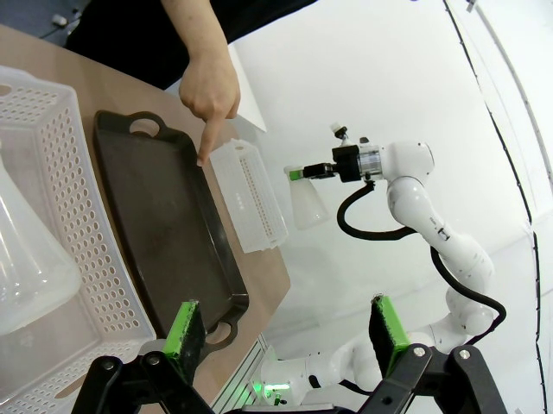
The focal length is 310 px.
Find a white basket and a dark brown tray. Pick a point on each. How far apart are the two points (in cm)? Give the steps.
White basket: pixel (251, 200), depth ≈ 73.3 cm
Dark brown tray: pixel (177, 252), depth ≈ 49.9 cm
Gap across the image ≈ 14.0 cm
Depth gap = 73.3 - 49.9 = 23.4 cm
Straight-line distance = √(gap across the image² + depth gap²) = √(14.0² + 23.4²) = 27.3 cm
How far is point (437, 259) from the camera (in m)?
0.669
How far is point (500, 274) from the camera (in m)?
1.443
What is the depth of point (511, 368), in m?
1.463
